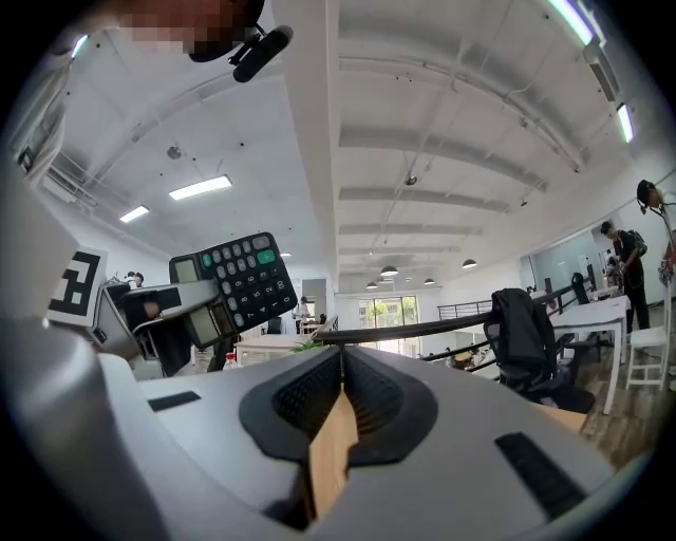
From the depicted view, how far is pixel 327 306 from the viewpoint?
590.3cm

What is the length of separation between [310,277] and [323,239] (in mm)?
4084

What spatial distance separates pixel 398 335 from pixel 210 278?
3.367 ft

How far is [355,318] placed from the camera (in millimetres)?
6875

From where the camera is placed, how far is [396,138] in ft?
6.99

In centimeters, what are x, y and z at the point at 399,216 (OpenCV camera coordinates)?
(178.3, -159.7, 454.0)

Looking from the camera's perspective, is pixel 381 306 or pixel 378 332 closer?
pixel 378 332

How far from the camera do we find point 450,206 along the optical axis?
394.3cm

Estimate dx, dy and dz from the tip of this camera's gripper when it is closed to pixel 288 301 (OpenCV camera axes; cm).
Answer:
(-6.5, -0.7, 10.9)

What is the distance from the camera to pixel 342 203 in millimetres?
3942

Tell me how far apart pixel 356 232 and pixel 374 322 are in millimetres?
4074

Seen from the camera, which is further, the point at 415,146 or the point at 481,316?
the point at 415,146

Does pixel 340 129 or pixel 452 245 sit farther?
pixel 452 245

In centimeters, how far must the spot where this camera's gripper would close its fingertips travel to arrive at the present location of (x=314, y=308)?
605.2

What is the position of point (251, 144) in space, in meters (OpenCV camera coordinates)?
(-1.490, -2.097, 2.082)

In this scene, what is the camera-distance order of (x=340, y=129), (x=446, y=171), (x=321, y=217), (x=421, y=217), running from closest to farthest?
(x=321, y=217), (x=340, y=129), (x=446, y=171), (x=421, y=217)

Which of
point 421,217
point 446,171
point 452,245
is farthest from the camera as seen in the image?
point 452,245

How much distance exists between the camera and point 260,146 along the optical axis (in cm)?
216.1

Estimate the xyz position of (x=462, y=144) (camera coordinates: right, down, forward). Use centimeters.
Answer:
(216.7, -223.0, 200.6)

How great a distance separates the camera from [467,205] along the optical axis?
11.967ft

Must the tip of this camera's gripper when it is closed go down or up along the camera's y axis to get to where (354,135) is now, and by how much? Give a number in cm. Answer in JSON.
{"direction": "up", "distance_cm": 218.5}

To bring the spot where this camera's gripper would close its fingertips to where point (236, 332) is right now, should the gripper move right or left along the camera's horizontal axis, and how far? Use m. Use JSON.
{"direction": "left", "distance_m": 0.125}

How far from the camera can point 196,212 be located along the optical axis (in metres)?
3.57

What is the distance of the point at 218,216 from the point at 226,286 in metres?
5.32

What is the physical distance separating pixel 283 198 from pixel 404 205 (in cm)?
314.9

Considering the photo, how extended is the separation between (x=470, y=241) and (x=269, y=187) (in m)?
7.50

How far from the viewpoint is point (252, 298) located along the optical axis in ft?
0.63
